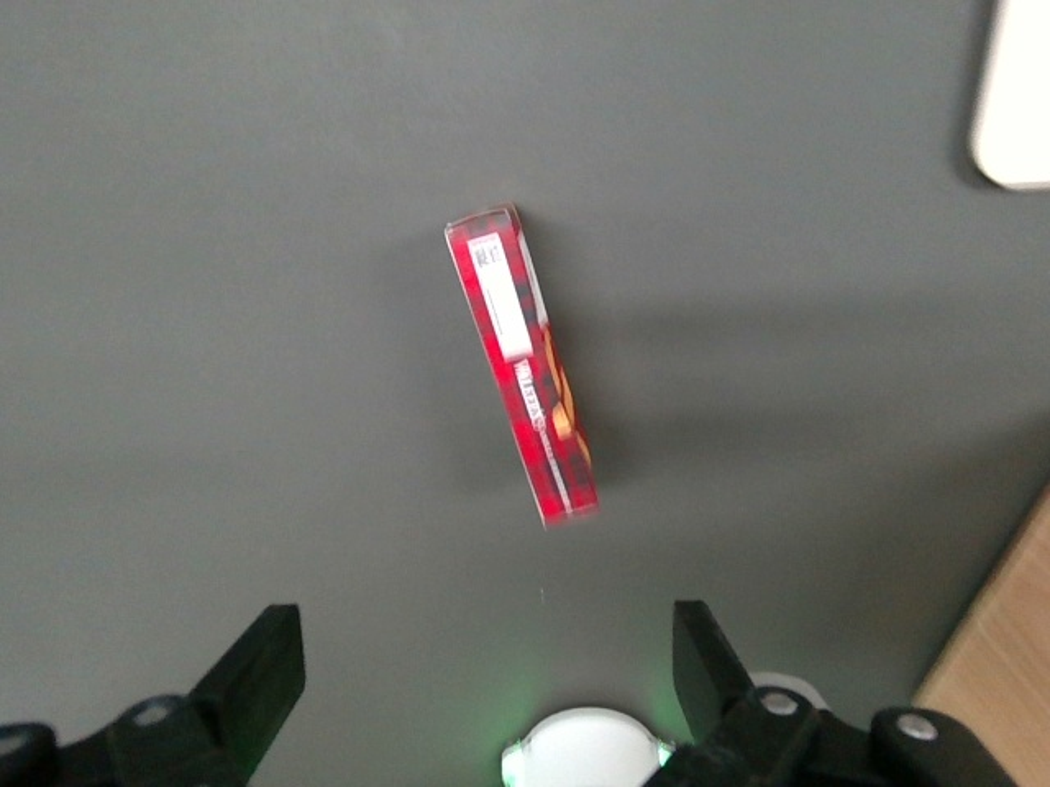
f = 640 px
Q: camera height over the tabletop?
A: 48.4 cm
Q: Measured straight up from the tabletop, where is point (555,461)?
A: 7.0 cm
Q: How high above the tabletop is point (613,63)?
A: 0.0 cm
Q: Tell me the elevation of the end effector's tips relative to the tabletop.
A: 35.3 cm
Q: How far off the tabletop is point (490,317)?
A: 8.4 cm
